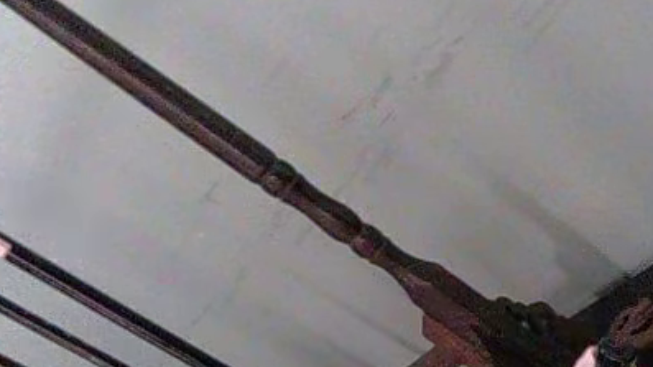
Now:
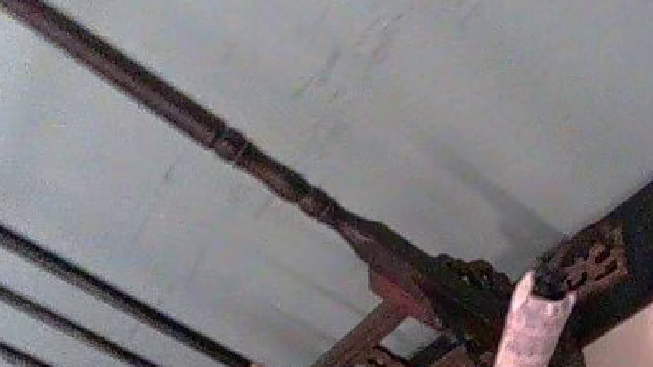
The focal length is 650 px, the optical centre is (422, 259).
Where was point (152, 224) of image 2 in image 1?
[189, 245]
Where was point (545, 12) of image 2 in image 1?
[619, 34]
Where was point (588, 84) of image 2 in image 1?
out of view
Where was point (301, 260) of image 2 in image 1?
[343, 287]
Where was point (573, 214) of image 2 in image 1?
[638, 250]
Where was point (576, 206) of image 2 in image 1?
[640, 240]
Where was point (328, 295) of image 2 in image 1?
[368, 323]
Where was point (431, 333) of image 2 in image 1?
[476, 365]
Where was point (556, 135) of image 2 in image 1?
[623, 166]
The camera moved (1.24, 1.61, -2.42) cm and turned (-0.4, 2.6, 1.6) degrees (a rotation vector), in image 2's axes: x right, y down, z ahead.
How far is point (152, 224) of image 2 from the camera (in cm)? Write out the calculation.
Same point in image 1: (189, 245)
Lens distortion: small
Corrected for the turn = (189, 245) rotated by (0.4, -2.6, -1.6) degrees = (155, 247)
Shift in y = 247 - 224 = 23 px
Pixels from centre = 247 - 259 = -12 px
Depth = (focal length * move down - pixels from centre * move ahead) / shift = (650 * 1.61 - (-12) * (-2.42)) / 23 = (1046.5 - 29.04) / 23 = 1017.46 / 23 = 44.2 cm
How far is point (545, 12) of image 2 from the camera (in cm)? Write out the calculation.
Same point in image 1: (619, 34)
Lens distortion: small
Corrected for the turn = (619, 34) rotated by (0.4, -2.6, -1.6) degrees = (581, 27)
Shift in x = 581 - 545 = 36 px
Pixels from centre = 581 - 422 = 159 px
Depth = (focal length * move right - pixels from centre * move ahead) / shift = (650 * 1.24 - 159 * (-2.42)) / 36 = (806 - (-384.78)) / 36 = 1190.78 / 36 = 33.1 cm
